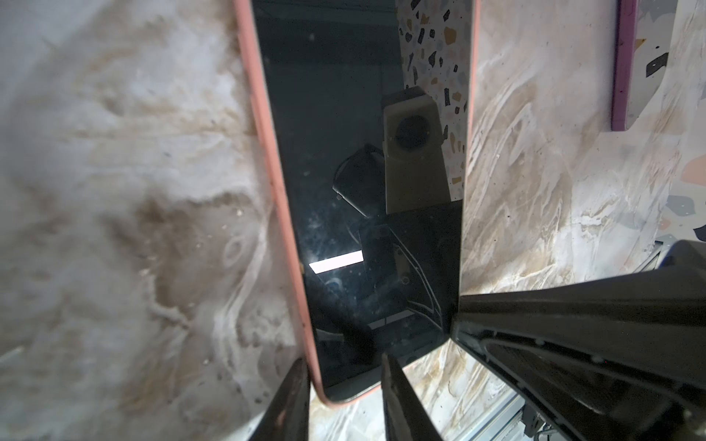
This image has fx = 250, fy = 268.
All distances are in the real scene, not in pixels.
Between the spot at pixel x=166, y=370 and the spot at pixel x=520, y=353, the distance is 0.134 m.
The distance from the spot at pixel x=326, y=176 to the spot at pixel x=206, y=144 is 0.033 m.
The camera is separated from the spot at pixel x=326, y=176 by 0.077 m.
